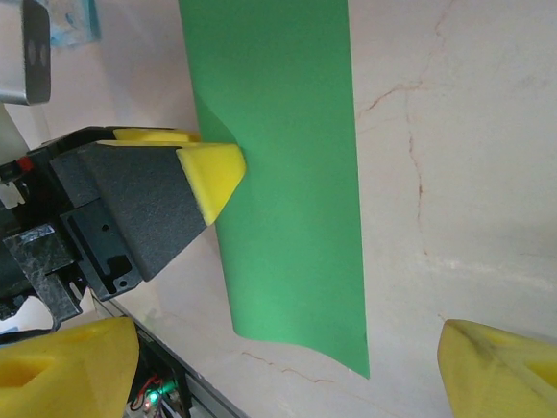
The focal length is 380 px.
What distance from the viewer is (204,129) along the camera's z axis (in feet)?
0.756

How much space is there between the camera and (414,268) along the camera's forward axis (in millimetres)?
140

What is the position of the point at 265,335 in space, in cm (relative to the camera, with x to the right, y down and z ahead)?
(-0.8, 8.1, 24.3)

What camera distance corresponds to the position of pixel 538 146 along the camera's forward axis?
0.098m

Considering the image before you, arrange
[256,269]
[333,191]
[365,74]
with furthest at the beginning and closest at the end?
[256,269] → [333,191] → [365,74]

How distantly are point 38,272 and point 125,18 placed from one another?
209mm

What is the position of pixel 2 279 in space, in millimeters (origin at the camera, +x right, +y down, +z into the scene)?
(-121, 31, 165)

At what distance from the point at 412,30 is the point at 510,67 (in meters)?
0.032

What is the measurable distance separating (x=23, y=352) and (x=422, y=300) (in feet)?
0.406

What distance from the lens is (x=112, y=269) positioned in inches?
6.40

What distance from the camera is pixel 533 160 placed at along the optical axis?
0.100 meters

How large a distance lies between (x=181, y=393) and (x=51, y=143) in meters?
0.330

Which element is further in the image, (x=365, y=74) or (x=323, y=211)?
(x=323, y=211)

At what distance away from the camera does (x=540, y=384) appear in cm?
6.2

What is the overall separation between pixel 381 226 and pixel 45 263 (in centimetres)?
13.4

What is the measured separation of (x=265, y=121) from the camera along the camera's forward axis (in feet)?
0.600

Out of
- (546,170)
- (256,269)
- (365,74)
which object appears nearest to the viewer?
(546,170)

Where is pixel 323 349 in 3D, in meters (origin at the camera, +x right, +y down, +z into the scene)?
(0.024, 0.074, 0.199)

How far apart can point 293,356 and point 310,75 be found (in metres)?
0.158

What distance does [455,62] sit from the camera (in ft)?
0.356

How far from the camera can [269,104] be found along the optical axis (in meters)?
0.177

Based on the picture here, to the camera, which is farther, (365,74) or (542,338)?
(365,74)
